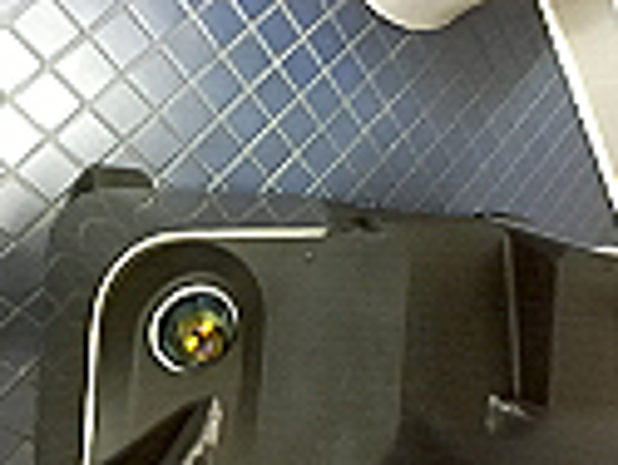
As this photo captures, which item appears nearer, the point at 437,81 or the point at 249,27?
the point at 249,27

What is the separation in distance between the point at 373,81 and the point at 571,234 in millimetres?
564

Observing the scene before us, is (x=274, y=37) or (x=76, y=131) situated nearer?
(x=76, y=131)

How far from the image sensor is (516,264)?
481mm

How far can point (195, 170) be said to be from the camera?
52.9cm

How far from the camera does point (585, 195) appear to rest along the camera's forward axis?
935 millimetres

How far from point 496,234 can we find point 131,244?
0.386 m

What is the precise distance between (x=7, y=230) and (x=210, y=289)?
312 millimetres

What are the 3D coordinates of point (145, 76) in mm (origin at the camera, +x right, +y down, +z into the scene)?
(-184, -175, 490)

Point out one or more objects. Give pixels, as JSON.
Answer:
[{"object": "toilet", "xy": [422, 12]}]

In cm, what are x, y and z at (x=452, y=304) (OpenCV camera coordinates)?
(13.8, 7.0, 43.9)

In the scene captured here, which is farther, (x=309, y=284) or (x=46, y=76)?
(x=46, y=76)

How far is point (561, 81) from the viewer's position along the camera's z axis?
845 mm

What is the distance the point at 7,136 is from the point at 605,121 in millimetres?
962

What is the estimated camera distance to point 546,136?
33.18 inches

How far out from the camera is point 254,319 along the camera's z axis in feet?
0.932

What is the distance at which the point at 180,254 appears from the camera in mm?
262

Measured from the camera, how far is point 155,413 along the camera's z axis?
24.9cm
